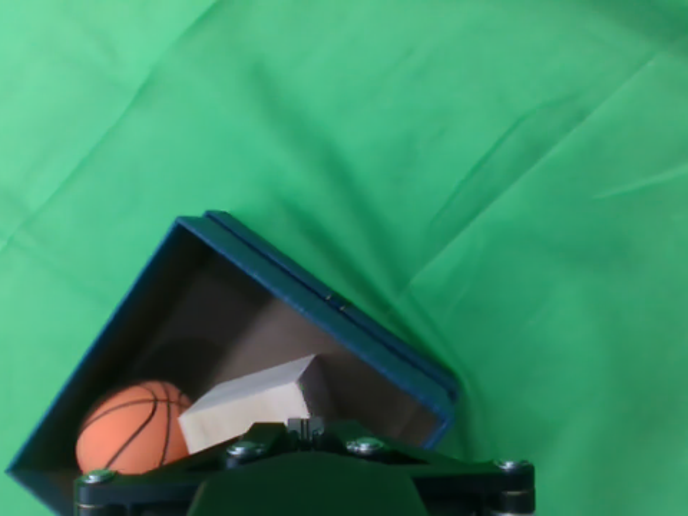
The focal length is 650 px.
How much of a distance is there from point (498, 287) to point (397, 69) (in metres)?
0.12

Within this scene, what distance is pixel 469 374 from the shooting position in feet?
1.11

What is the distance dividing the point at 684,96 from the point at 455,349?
6.57 inches

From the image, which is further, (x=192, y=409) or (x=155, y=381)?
(x=155, y=381)

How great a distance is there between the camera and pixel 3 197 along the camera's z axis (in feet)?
1.18

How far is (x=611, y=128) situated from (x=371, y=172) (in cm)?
12.0

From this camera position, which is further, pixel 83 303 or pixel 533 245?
pixel 83 303

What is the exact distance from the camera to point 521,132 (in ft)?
1.09

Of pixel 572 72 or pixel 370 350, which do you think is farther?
pixel 572 72

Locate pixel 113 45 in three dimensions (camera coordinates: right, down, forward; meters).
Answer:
(-0.126, -0.116, 0.349)

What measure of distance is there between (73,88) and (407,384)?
0.797 feet

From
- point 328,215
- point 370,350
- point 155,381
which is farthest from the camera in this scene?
point 328,215

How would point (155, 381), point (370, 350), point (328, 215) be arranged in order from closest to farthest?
1. point (370, 350)
2. point (155, 381)
3. point (328, 215)

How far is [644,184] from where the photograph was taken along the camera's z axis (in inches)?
12.93

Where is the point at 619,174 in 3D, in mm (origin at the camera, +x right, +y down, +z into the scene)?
(137, -42, 329)

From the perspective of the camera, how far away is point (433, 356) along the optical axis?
34.0 cm

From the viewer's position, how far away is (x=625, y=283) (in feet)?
1.09

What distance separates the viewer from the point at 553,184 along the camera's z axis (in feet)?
1.09

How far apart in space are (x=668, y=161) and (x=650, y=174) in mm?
11

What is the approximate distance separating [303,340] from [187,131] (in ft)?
0.42

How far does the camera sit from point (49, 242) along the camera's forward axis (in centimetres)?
35.9

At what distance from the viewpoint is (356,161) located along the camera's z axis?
1.118 ft

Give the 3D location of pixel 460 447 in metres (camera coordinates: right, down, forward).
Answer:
(0.061, 0.099, 0.342)
